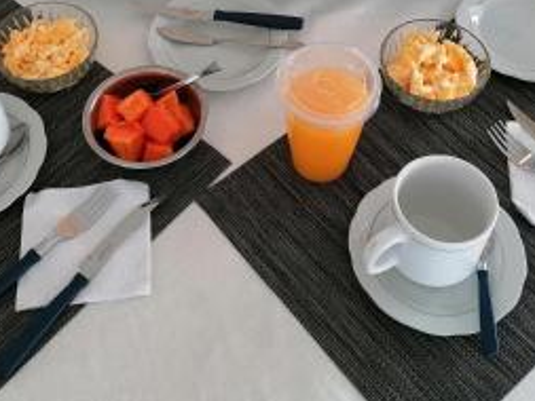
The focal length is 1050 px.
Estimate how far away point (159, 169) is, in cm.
97.7
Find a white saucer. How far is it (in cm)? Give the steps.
Location: (428, 298)
Edge pixels: (352, 252), (519, 298)
Apparent span = sqrt((519 - 352)^2 + (298 - 252)^2) = 173 px
Physical span ≈ 14.6 cm
Distance from the camera = focal length * physical span / apparent span = 1050 * 14.6 / 173 = 88.6 cm
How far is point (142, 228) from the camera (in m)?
0.936
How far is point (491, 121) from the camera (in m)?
1.010
